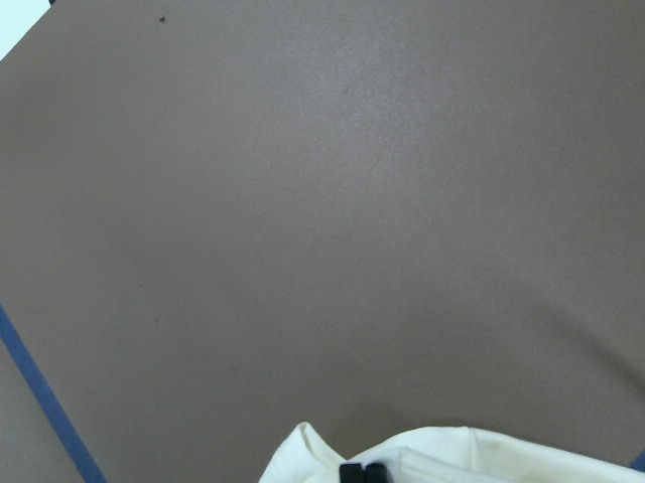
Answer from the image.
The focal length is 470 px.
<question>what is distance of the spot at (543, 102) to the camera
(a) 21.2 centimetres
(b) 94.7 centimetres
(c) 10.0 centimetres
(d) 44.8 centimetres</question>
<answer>a</answer>
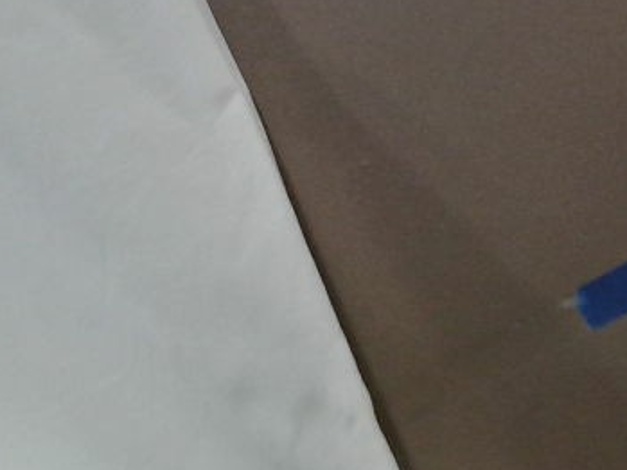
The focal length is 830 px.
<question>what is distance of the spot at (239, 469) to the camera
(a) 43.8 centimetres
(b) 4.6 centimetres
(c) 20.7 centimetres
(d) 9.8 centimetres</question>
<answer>c</answer>
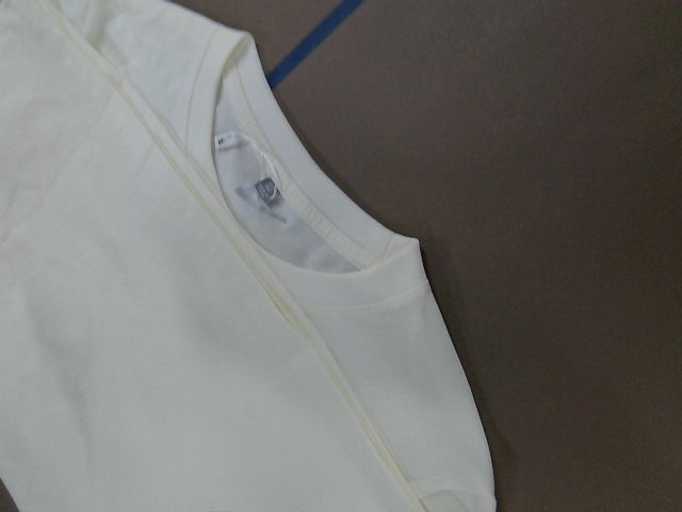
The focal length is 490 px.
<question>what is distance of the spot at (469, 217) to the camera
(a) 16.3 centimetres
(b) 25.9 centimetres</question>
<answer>b</answer>
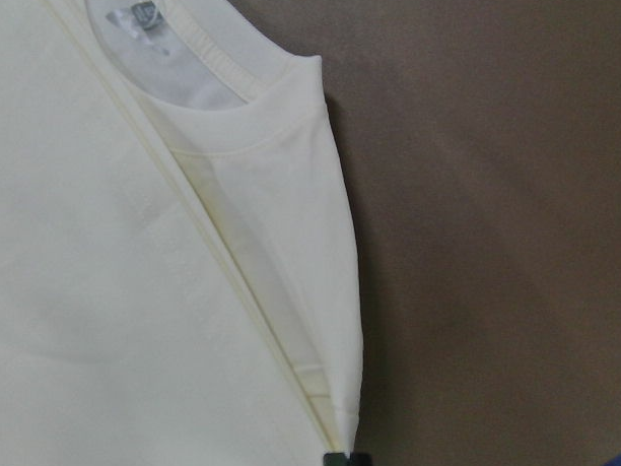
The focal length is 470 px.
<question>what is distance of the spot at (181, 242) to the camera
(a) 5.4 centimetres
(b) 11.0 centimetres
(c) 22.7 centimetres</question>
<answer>c</answer>
